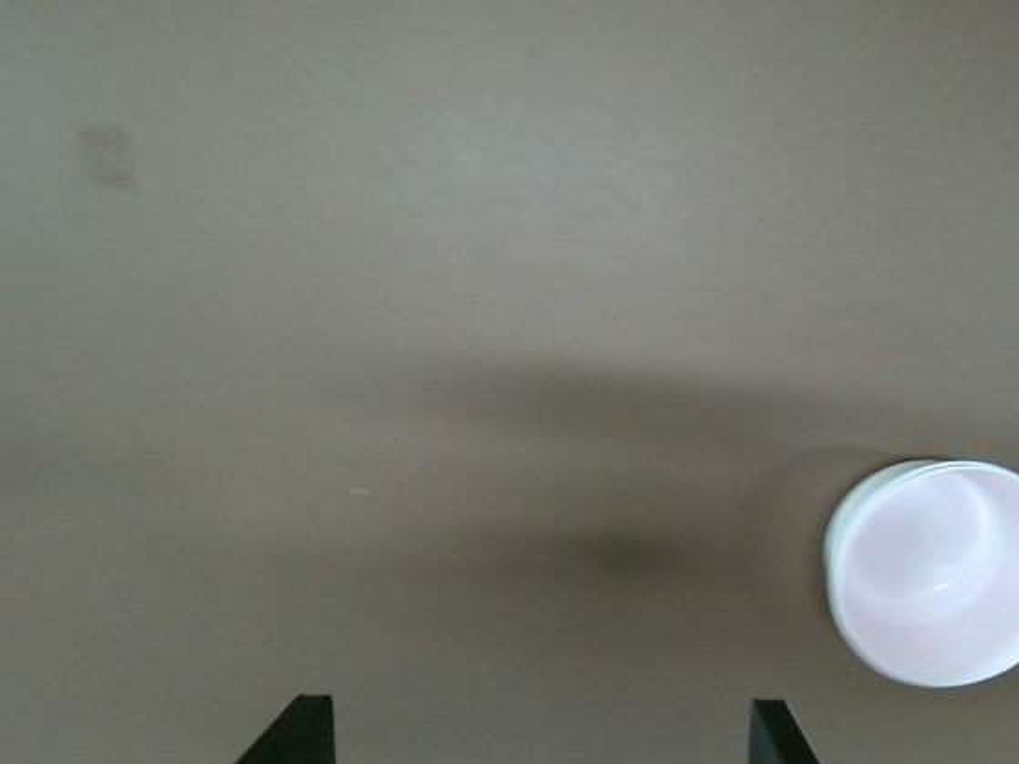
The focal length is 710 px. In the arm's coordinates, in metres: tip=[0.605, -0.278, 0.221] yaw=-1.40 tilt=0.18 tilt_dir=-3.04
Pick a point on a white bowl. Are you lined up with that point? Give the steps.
White bowl: at (950, 555)
Spot straight below the gripper: (574, 446)
Error right in the image ~ 0.206 m
Error up in the image ~ -0.063 m
Image right, in the arm's axes = (cos(yaw), sin(yaw)) = (cos(-1.40), sin(-1.40)) = (0.170, -0.985)
Image up, in the arm's axes = (-sin(yaw), cos(yaw)) = (0.985, 0.170)
Move = error right * image right + error up * image up = 0.206 * (0.170, -0.985) + (-0.063) * (0.985, 0.170) = (-0.027, -0.214) m
Goal = tip + move = (0.605, -0.278) + (-0.027, -0.214) = (0.578, -0.492) m
Distance to move = sqrt((-0.027)**2 + (-0.214)**2) = 0.216 m
Lined up (within 0.02 m)? 0.216 >= 0.02, so no
